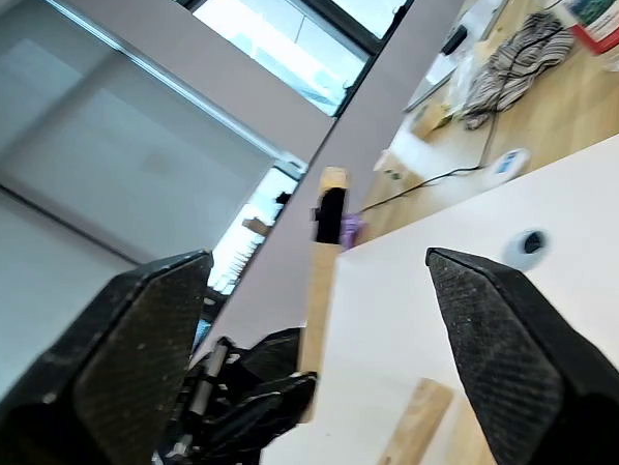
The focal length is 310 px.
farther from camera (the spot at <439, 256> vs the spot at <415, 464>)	The spot at <415, 464>
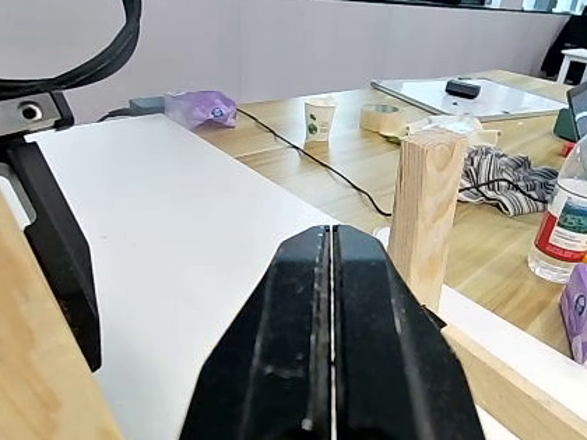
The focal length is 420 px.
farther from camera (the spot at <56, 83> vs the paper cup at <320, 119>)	The paper cup at <320, 119>
